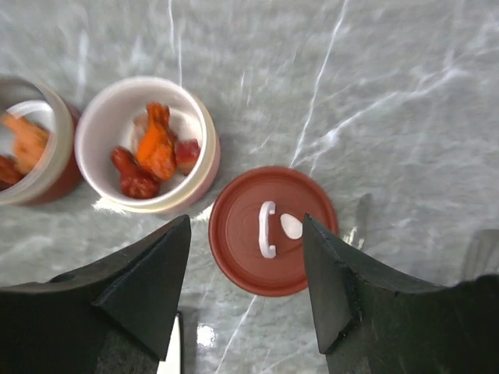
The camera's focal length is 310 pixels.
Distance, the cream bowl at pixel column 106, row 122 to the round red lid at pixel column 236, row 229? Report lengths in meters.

Straight line: 0.150 meters.

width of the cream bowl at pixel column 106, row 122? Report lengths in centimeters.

11.9 centimeters

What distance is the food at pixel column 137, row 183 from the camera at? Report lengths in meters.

0.251 meters or so.

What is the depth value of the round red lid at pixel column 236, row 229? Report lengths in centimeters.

It's 27.4 centimeters away.

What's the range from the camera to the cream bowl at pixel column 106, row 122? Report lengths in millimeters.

Approximately 271 millimeters.

